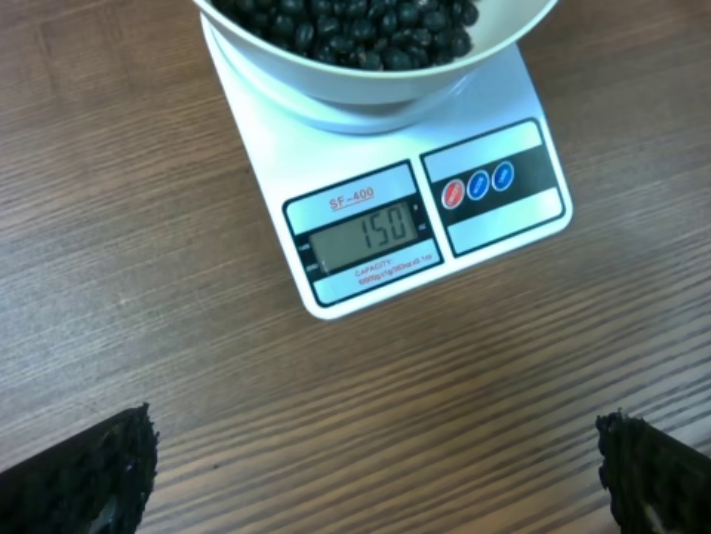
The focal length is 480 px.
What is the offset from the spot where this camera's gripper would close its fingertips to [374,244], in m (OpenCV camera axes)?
(0.004, -0.045, 0.145)

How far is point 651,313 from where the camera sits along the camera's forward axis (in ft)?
0.877

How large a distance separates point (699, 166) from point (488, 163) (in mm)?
145

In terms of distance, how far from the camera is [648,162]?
0.274 metres

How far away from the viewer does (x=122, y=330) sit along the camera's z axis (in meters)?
0.247

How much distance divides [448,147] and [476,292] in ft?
0.261

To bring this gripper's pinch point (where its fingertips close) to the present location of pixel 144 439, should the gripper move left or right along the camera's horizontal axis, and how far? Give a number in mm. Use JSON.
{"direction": "left", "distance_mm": 46}

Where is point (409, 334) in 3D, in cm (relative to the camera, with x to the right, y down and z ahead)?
(2.9, 3.6, 25.7)

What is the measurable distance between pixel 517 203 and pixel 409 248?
63 mm

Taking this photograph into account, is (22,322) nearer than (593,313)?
Yes

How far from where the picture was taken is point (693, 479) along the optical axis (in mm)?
68

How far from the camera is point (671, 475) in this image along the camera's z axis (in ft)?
0.241

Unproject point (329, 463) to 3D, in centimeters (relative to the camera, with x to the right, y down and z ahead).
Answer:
(-1.3, 10.2, 24.9)

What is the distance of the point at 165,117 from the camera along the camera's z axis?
0.256m

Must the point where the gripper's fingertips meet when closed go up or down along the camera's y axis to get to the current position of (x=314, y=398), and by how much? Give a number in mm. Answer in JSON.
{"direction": "down", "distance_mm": 34}

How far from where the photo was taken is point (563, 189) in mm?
249

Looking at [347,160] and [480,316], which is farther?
[480,316]

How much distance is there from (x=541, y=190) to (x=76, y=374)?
253 mm

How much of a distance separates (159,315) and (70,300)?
0.043 metres

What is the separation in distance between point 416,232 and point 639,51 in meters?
0.185

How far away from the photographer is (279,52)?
15.5cm

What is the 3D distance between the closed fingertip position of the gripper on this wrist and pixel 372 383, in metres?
0.161

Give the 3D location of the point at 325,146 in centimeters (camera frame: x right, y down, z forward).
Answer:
(-1.4, -5.9, 23.7)

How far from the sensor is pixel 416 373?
0.839 ft
